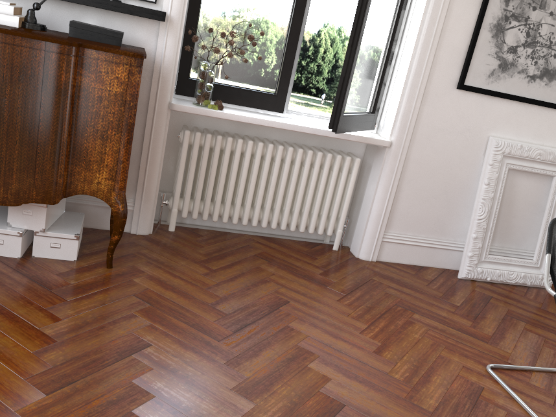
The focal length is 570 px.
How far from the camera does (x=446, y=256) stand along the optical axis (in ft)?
14.7

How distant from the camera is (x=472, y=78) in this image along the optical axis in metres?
4.05

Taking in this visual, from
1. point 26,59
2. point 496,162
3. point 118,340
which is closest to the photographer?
point 118,340

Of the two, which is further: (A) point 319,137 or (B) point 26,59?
(A) point 319,137

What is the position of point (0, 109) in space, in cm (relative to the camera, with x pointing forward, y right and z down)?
(277, -136, -48)

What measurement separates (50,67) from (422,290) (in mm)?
2712

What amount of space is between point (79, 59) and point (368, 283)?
227cm

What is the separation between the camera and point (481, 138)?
4.23m

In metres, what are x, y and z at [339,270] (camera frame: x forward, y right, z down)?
(3.99, 0.43, 0.43)

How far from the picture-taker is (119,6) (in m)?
3.23

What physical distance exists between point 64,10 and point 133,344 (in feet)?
6.62

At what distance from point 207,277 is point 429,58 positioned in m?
2.08

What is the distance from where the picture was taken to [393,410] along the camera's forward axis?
2.50 metres

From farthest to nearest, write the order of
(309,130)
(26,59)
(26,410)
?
(309,130), (26,59), (26,410)

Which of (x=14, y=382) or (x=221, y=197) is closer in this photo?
(x=14, y=382)

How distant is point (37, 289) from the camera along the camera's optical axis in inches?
112

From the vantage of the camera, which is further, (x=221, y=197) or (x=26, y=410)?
(x=221, y=197)

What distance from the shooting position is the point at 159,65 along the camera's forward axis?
352 cm

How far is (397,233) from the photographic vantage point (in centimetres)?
433

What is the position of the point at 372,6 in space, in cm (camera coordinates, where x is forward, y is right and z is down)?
(356, 58, -124)

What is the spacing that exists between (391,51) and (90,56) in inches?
84.1

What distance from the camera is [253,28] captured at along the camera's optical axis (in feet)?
12.7

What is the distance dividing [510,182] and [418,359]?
78.8 inches
